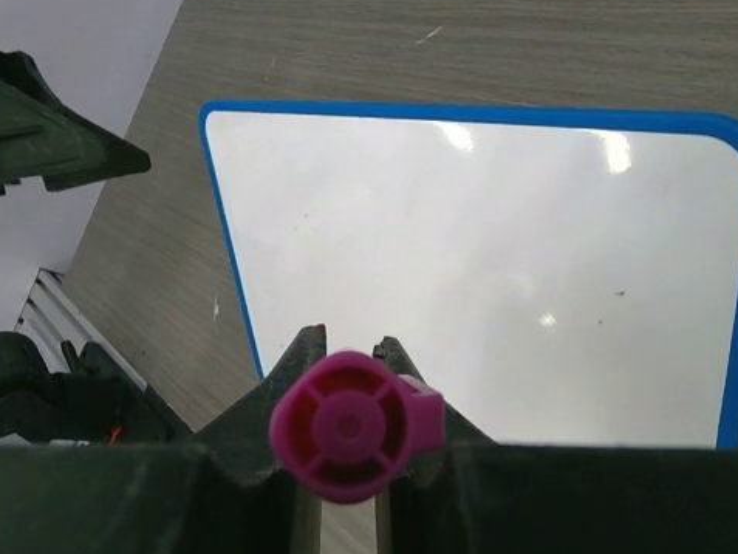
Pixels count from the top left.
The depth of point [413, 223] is 27.4cm.
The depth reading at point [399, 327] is 31.2cm.
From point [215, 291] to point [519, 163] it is 38.3cm.
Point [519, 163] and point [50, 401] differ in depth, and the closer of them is point [519, 163].
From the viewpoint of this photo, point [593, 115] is 19.3cm away.
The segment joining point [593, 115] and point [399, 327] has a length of 15.3cm.
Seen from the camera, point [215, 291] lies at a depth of 54.5cm.
